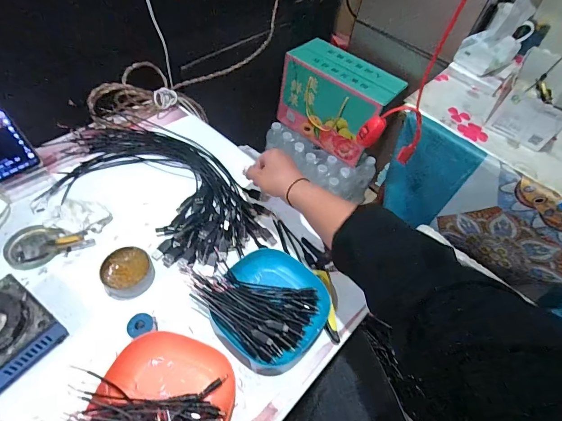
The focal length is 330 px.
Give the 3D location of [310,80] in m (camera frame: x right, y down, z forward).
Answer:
(0.085, -0.370, 0.929)

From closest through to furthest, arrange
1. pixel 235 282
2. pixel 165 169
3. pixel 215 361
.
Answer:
1. pixel 215 361
2. pixel 235 282
3. pixel 165 169

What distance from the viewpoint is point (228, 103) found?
3.495 ft

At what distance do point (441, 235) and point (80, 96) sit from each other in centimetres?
85.5

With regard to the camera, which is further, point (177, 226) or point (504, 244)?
point (504, 244)

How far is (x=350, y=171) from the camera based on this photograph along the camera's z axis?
1.03m

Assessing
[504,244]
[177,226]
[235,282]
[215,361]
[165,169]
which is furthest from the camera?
[504,244]

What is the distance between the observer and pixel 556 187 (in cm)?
64.0

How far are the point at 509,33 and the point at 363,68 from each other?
345 mm

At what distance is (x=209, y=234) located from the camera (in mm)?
492

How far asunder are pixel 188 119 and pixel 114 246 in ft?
0.99

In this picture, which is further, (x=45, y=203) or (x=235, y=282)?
(x=45, y=203)

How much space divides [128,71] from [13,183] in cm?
28.1

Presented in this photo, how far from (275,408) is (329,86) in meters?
0.79

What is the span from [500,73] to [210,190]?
0.81 m

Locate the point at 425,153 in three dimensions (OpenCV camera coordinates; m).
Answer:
(0.323, -0.127, 0.731)

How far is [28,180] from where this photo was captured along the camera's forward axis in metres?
0.52

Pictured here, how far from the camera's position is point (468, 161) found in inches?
26.73

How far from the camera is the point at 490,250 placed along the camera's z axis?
0.79m

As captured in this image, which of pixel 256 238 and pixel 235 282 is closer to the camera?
pixel 235 282

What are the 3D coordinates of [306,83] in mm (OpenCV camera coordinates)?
(74, -368, 947)

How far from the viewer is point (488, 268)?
0.82m

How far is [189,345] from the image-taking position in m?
0.40
